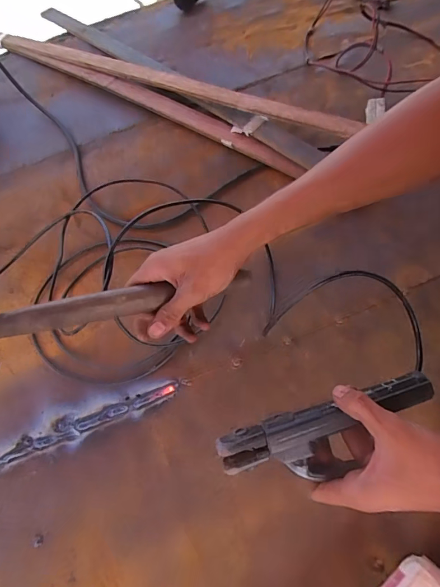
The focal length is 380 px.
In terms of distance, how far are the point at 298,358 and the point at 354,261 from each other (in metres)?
0.162

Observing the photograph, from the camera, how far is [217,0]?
73.7cm

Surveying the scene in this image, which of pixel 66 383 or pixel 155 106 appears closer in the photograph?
pixel 66 383

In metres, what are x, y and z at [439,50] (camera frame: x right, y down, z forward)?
(0.384, -0.427, 0.646)

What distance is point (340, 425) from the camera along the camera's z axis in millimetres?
336

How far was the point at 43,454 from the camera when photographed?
1.461ft

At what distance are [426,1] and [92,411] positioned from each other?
92.6cm

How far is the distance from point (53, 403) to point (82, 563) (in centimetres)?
16.7

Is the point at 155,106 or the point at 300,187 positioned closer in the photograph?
the point at 300,187

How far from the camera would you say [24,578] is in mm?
407

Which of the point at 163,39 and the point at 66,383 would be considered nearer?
the point at 66,383

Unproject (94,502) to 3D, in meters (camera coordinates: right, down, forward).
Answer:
(-0.138, 0.227, 0.430)

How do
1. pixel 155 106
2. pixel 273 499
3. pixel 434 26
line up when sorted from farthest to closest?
pixel 434 26
pixel 155 106
pixel 273 499

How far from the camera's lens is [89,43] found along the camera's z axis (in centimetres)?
70.2

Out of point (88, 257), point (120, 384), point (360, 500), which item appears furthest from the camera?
point (88, 257)

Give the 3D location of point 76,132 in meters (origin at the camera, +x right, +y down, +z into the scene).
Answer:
(-0.247, -0.279, 0.633)

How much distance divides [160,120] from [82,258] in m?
0.263

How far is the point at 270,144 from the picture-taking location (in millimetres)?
552

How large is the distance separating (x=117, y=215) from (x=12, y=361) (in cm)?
24.9

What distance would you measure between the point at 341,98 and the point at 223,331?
45.6 cm

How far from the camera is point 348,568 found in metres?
0.397

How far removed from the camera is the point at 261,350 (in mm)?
476

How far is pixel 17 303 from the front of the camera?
52.2 centimetres
